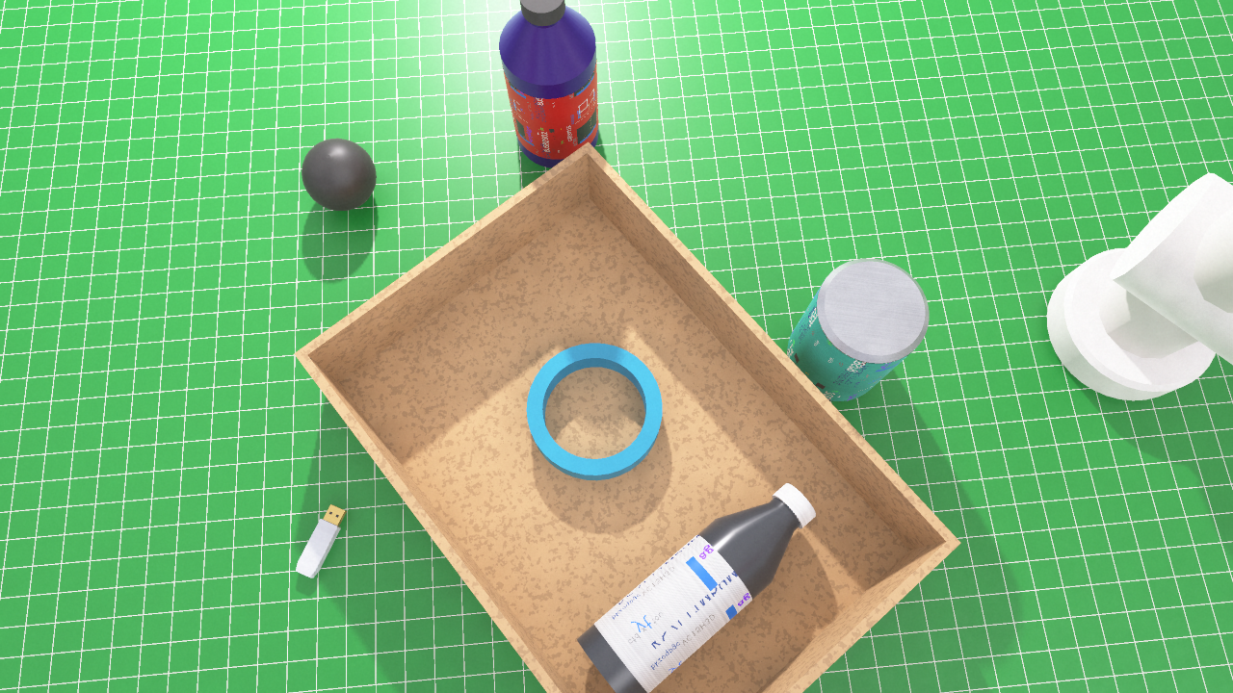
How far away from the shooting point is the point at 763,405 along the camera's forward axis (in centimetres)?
64.9

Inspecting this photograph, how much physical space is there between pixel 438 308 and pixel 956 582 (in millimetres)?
436

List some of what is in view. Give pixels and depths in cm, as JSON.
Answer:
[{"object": "ball", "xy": [338, 174], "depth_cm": 65.3}]

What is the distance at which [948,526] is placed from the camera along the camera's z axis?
0.625 metres

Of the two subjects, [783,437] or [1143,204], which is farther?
[1143,204]

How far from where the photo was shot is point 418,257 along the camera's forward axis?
2.260 feet

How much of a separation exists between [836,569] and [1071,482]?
0.191 m

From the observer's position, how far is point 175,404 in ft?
2.136

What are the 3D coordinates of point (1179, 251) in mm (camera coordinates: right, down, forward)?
(348, -59, 527)

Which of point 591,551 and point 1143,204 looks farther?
point 1143,204

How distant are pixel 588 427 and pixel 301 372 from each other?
8.89 inches

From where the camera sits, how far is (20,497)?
2.065 ft

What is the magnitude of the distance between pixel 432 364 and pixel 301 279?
132 millimetres

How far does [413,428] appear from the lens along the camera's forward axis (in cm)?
64.3

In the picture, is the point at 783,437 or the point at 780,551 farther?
the point at 783,437

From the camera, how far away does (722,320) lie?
2.058 feet

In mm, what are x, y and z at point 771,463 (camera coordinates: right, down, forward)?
(115, 87, 636)

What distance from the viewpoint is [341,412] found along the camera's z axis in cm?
57.3
